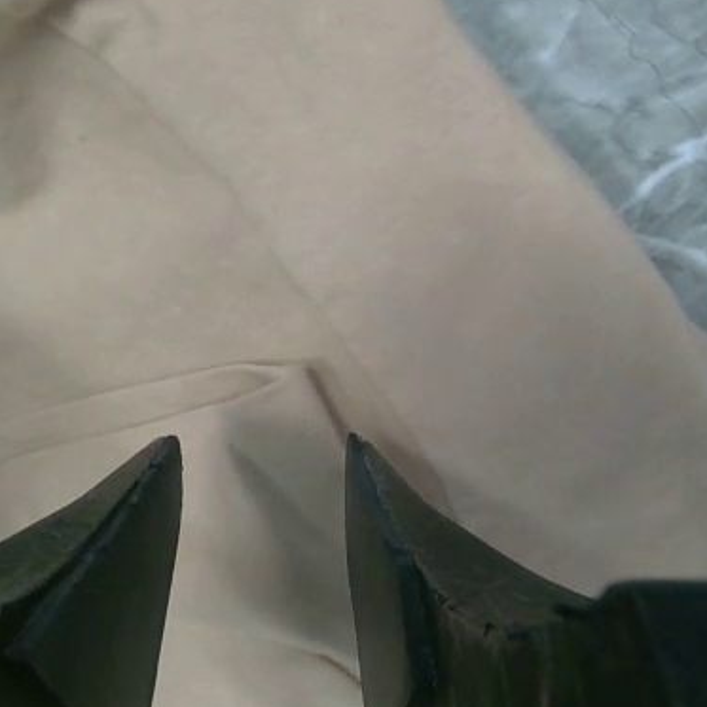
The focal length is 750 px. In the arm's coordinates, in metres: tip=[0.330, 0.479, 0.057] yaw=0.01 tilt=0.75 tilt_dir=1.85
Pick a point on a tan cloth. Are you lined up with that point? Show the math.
Tan cloth: at (71, 188)
Going straight down, the gripper lands at: (288, 429)
Gap right in the image ≈ -0.053 m
Gap up in the image ≈ 0.056 m
Image right, in the arm's axes = (cos(yaw), sin(yaw)) = (cos(0.01), sin(0.01)) = (1.000, 0.010)
Image up, in the arm's axes = (-sin(yaw), cos(yaw)) = (-0.010, 1.000)
Move = gap right · image right + gap up · image up = -0.053 · (1.000, 0.010) + 0.056 · (-0.010, 1.000) = (-0.054, 0.055) m
Target = tip + move = (0.330, 0.479) + (-0.054, 0.055) = (0.276, 0.534) m
Distance to move = √((-0.054)² + 0.055²) = 0.077 m
Lined up (within 0.02 m)? 0.077 ≥ 0.02, so no
